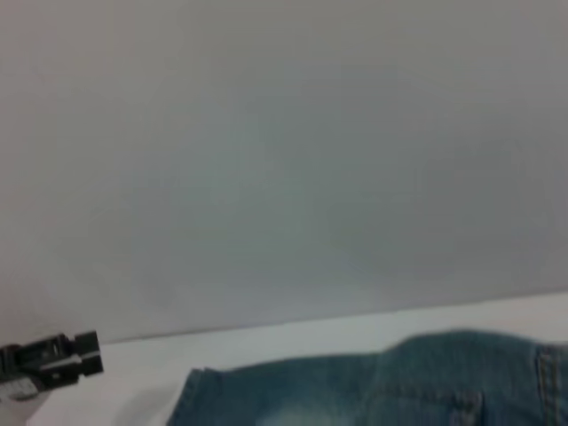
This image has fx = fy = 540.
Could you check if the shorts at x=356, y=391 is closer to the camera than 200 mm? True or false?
False
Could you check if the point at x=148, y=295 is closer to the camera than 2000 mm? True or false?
True
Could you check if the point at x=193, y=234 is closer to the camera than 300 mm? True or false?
False
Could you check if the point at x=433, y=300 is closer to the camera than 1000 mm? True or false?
True
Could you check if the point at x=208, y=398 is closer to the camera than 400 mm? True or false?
False
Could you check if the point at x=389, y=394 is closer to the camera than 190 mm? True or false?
False
